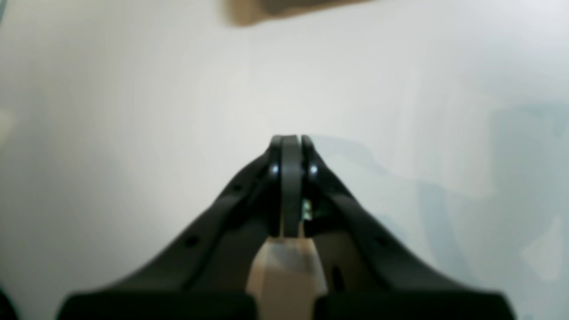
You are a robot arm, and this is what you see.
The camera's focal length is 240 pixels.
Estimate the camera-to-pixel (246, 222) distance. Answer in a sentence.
The distance between the lens and pixel (246, 222) is 8.1 cm.
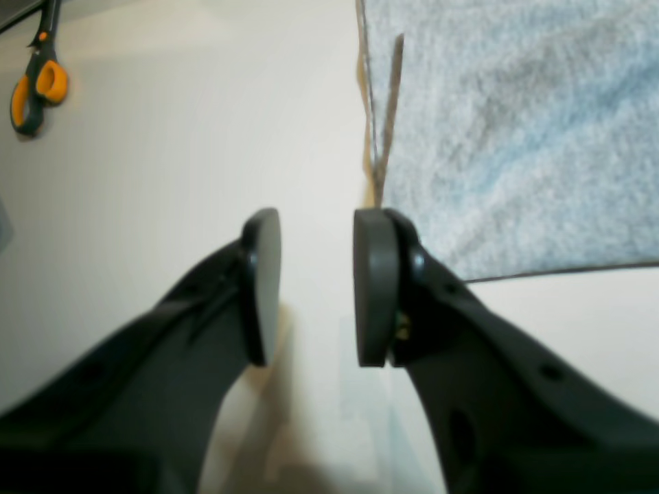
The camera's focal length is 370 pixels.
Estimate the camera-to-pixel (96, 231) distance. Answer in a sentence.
The distance between the lens and pixel (96, 231) is 28.5 cm.
